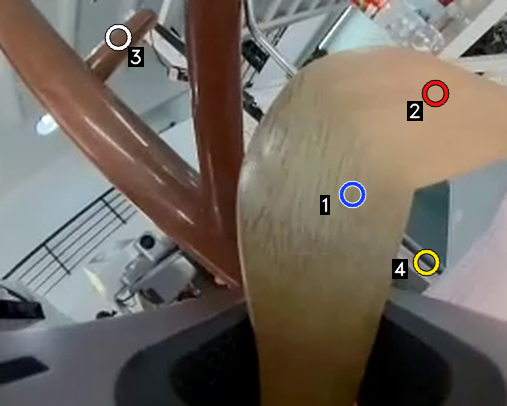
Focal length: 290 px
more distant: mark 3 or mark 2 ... Mark 3.
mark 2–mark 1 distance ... 37 millimeters.
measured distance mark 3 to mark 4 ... 655 millimeters.
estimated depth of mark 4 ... 561 millimeters.
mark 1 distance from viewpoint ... 73 millimeters.
